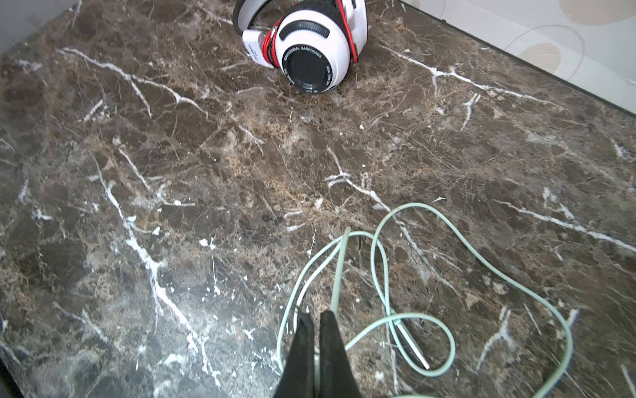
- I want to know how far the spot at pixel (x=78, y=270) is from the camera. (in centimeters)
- Approximately 27 centimeters
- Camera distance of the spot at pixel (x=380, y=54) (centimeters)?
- Approximately 36 centimeters
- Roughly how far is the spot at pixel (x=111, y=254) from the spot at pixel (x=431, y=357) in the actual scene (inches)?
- Approximately 15 inches
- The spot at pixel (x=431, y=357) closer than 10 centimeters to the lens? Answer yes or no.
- No
